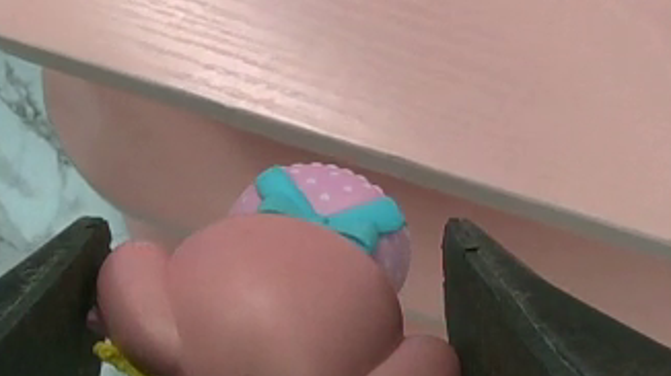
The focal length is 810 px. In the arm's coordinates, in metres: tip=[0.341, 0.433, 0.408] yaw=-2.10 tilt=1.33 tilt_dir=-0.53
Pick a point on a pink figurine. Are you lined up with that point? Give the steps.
Pink figurine: at (262, 327)
Where the gripper would land if lowered vertically: (279, 234)
Error right in the picture ≈ -0.002 m
Error up in the picture ≈ -0.023 m
Picture right, in the arm's axes = (cos(yaw), sin(yaw)) = (cos(-2.10), sin(-2.10)) = (-0.505, -0.863)
Picture up, in the arm's axes = (-sin(yaw), cos(yaw)) = (0.863, -0.505)
Move = error right * picture right + error up * picture up = -0.002 * (-0.505, -0.863) + (-0.023) * (0.863, -0.505) = (-0.019, 0.013) m
Goal = tip + move = (0.341, 0.433) + (-0.019, 0.013) = (0.322, 0.446) m
Length of the move = sqrt((-0.019)^2 + 0.013^2) = 0.023 m
Lined up (within 0.02 m)? 0.023 >= 0.02, so no
